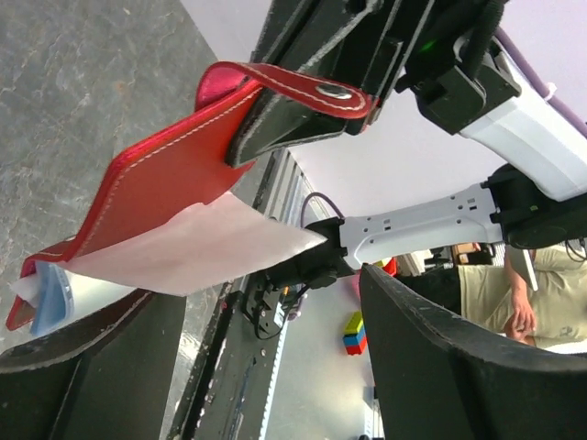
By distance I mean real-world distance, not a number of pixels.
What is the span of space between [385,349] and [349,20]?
0.126m

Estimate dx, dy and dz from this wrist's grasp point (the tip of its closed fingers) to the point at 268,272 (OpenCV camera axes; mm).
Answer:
(-32, 63, 467)

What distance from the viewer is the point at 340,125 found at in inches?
8.14

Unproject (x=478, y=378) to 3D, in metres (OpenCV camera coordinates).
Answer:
(0.029, 0.025, 0.063)

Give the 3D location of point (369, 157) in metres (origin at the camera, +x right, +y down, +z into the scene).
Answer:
(0.156, -0.130, 0.830)

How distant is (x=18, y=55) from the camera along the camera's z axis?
35.7 cm

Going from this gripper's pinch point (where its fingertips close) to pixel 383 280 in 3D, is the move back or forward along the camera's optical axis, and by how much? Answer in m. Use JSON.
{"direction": "back", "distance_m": 0.027}

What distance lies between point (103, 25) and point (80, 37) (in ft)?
0.154

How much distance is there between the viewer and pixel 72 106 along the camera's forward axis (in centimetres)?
39.6

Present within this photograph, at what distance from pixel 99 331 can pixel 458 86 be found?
0.879 feet

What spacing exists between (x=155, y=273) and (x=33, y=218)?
26.8 centimetres

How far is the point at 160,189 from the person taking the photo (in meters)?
0.127

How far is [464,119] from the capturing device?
0.971 feet

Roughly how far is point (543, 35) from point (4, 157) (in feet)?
2.395

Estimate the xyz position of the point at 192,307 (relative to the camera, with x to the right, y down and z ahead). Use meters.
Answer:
(-0.122, 0.106, 0.473)

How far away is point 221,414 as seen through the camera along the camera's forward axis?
466 millimetres

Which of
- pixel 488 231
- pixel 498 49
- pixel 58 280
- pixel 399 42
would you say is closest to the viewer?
pixel 58 280

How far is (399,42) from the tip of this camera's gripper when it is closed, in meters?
0.123

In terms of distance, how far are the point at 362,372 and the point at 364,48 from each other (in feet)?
2.685

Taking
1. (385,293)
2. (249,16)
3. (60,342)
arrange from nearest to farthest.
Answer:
(60,342) → (385,293) → (249,16)

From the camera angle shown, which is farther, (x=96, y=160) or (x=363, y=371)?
(x=363, y=371)

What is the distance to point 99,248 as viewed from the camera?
0.422 ft

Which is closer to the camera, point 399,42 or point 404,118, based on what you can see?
point 399,42

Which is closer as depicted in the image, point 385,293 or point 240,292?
point 385,293

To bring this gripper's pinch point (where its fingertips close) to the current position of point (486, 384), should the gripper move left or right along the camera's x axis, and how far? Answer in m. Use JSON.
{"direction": "right", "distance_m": 0.037}

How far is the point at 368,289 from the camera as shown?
0.134 meters

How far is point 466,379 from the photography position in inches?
2.63
